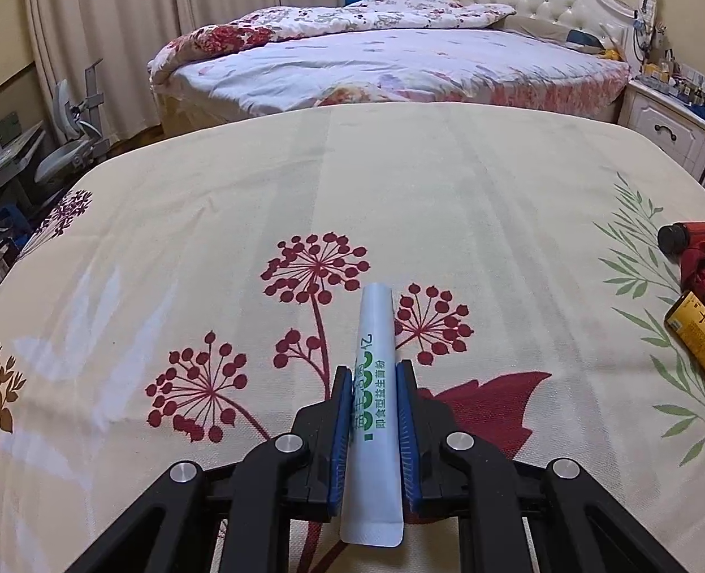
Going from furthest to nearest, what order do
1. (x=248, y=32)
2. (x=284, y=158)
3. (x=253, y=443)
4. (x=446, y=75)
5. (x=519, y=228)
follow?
(x=248, y=32)
(x=446, y=75)
(x=284, y=158)
(x=519, y=228)
(x=253, y=443)

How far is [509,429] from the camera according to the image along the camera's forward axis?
0.116 m

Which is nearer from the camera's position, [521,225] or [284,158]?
[521,225]

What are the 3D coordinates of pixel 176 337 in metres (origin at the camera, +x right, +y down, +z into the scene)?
(-0.089, 0.025, 0.158)

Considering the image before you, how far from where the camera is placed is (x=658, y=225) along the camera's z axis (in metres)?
0.193

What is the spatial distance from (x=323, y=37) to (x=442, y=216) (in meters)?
1.014

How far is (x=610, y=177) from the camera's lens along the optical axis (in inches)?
9.44

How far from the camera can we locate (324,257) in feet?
0.614

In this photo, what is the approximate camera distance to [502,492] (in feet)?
0.189

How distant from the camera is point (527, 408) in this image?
121 mm

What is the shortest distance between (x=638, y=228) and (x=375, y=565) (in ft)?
0.882

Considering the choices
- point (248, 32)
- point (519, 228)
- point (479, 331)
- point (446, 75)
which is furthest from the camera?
point (248, 32)

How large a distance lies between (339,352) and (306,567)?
0.292ft

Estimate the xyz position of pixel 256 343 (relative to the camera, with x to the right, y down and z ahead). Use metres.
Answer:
(-0.044, 0.026, 0.153)

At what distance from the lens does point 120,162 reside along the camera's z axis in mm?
341

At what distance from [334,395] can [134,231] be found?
217 millimetres

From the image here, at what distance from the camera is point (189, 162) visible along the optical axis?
29.3 centimetres

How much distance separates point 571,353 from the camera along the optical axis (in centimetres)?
13.4

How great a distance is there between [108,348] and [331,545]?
150mm

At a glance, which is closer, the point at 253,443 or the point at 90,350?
the point at 253,443

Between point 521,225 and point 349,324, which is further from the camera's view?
point 521,225

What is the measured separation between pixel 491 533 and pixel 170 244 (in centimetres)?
23.0

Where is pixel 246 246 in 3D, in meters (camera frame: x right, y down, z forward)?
(-0.063, -0.024, 0.200)
